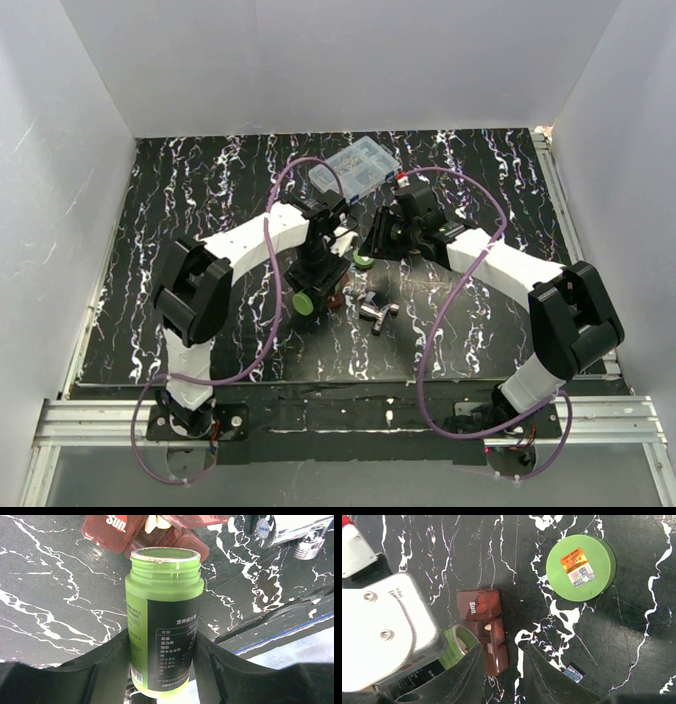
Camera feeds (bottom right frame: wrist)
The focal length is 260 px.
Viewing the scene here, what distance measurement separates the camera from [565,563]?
199 mm

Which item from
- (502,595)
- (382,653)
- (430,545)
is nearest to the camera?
(382,653)

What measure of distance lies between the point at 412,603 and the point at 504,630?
0.514 ft

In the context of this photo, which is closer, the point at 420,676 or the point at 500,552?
the point at 420,676

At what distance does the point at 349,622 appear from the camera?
0.356 feet

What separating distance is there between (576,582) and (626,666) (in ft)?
0.258

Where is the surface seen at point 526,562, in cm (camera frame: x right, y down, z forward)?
(1.6, -4.2, 23.7)

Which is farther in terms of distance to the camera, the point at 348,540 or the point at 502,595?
the point at 502,595

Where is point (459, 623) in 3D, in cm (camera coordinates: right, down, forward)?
(-5.7, 1.6, 30.0)

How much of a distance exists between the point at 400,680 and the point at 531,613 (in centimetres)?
13.1

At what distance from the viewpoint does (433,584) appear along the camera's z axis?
0.311 m

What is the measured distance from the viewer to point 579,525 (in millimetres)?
205

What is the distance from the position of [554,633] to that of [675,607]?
0.095 m

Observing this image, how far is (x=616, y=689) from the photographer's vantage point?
0.216 metres

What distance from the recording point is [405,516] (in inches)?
12.27

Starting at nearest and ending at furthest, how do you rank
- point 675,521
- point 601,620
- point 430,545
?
point 675,521 < point 601,620 < point 430,545

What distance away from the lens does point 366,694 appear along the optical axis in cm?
3.4

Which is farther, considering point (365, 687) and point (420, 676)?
point (420, 676)

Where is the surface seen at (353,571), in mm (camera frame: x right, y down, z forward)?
(-70, -17, 117)

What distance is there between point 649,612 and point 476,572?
0.162 m

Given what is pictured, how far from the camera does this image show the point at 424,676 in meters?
0.221

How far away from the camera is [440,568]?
29.8cm

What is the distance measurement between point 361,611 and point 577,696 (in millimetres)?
93
